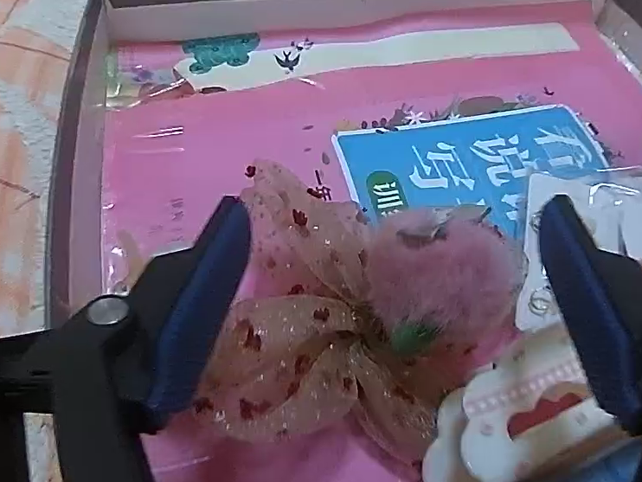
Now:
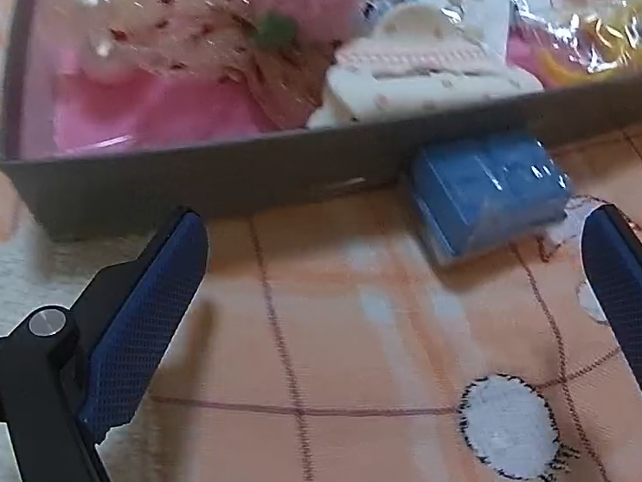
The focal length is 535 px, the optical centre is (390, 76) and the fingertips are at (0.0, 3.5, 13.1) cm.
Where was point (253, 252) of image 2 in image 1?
out of view
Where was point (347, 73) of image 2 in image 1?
[479, 437]
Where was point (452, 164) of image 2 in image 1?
out of view
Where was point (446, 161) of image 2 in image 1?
out of view
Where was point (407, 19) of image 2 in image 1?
[536, 337]
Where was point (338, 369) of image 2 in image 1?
out of view
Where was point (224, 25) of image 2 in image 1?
[324, 347]
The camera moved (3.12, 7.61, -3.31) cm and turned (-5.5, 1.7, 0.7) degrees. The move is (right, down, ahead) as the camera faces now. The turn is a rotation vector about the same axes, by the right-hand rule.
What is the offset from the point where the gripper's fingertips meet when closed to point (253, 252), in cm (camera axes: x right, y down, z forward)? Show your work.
Same point in image 1: out of view, so can't triangulate
Estimated depth ≈ 13.9 cm
Right of the camera ≈ -3.8 cm
Down from the camera ≈ 4.9 cm
From the fingertips = (right, down, depth) - fingertips = (-3.8, 4.9, 13.9) - (0.0, 3.5, 13.1) = (-3.8, 1.4, 0.8) cm
Would the fingertips close on that exact spot? maybe
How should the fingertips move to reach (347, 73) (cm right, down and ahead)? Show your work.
Same point in image 1: (479, 437)
Lens distortion: too large to triangulate
Estimated depth ≈ 14.5 cm
Right of the camera = (x - centre x) * depth / focal length = (347 - 390) * 14.5 / 535 = -1.2 cm
Down from the camera = (y - centre y) * depth / focal length = (73 - 76) * 14.5 / 535 = -0.1 cm
From the fingertips = (right, down, depth) - fingertips = (-1.2, -0.1, 14.5) - (0.0, 3.5, 13.1) = (-1.2, -3.6, 1.4) cm
Would the fingertips close on that exact spot? no
